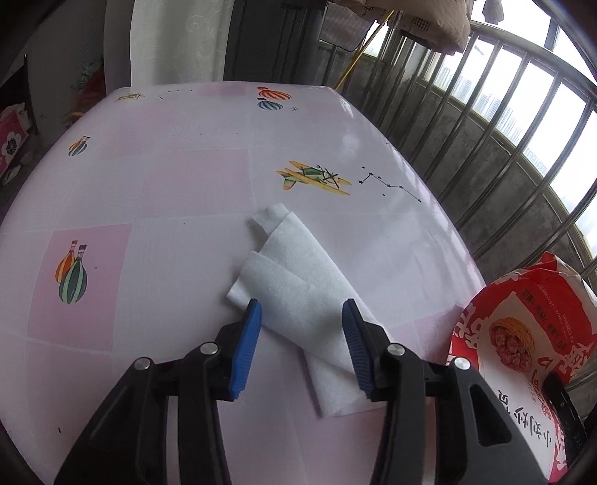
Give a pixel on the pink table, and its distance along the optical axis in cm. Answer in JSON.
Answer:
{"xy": [168, 194], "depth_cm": 16.5}

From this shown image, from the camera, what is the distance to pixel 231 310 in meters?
0.126

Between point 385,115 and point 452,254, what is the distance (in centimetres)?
130.0

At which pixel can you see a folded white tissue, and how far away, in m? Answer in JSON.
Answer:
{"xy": [299, 284], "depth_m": 0.136}

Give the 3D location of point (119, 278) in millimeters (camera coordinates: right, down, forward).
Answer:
(-118, 18, 117)

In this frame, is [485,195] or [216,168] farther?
[485,195]

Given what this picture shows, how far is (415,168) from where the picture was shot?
0.982 metres

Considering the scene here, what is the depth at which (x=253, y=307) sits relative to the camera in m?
0.109

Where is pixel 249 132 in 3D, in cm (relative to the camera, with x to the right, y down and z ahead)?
(-5.9, -14.3, 24.5)

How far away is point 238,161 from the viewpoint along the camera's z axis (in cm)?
20.7

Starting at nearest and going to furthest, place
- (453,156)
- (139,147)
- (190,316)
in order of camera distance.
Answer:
(190,316) < (139,147) < (453,156)

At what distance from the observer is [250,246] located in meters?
0.154

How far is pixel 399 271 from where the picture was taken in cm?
16.7

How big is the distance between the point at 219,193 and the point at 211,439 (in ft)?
0.569

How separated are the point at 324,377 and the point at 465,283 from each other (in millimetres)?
162

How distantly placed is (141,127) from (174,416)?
1.064 feet

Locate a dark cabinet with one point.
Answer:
(276,37)

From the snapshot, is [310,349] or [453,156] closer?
[310,349]

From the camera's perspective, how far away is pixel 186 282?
12.9cm

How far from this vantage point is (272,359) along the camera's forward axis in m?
0.115
